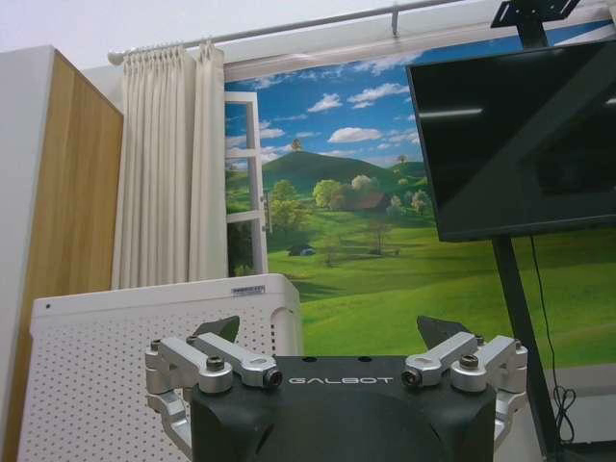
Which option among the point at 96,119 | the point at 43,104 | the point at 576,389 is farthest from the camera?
the point at 96,119

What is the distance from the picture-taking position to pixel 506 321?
1.177 metres

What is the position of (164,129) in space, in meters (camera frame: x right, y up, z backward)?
(-0.524, 0.387, -1.356)

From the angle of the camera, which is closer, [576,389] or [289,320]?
[289,320]

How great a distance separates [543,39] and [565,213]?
26.11 inches

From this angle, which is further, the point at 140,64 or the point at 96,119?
the point at 140,64

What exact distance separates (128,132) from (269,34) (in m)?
0.664

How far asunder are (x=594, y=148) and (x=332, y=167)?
2.575ft

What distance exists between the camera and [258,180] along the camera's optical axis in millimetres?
1411

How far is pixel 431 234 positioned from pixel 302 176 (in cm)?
50.0

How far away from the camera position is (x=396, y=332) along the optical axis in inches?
47.56

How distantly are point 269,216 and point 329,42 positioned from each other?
77.8 centimetres

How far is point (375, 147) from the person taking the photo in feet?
4.569

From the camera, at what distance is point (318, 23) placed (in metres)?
1.474

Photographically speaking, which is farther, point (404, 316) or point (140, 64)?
point (140, 64)

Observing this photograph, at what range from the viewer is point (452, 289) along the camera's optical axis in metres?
1.223

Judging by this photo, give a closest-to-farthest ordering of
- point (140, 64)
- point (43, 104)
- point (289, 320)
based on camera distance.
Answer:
point (289, 320)
point (43, 104)
point (140, 64)

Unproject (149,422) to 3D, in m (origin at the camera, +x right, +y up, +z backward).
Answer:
(-0.305, -0.353, -0.717)

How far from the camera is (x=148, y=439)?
0.709 m

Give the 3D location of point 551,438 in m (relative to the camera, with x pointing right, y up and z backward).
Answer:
(0.613, -0.512, -0.958)

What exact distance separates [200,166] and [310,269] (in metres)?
0.515

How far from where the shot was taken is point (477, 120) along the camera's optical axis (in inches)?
42.63

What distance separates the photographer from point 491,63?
1126 millimetres
